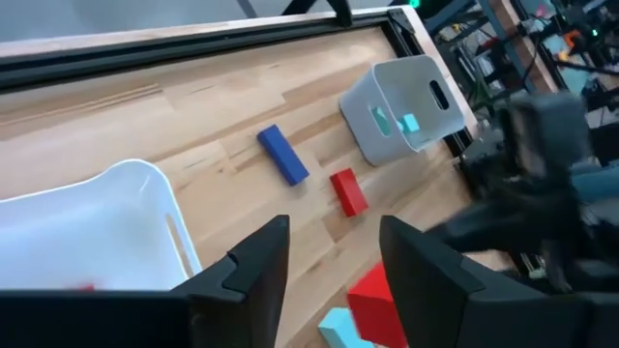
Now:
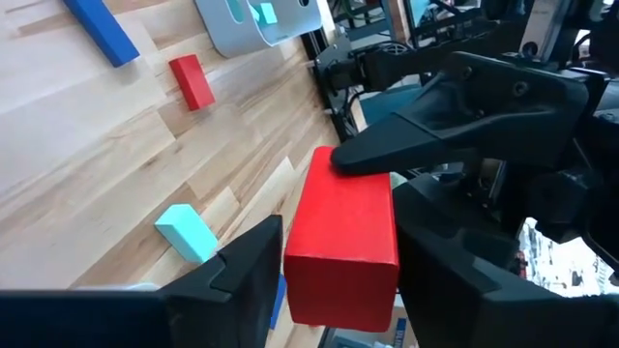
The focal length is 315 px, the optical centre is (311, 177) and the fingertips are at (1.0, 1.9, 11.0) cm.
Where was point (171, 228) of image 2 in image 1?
[332, 332]
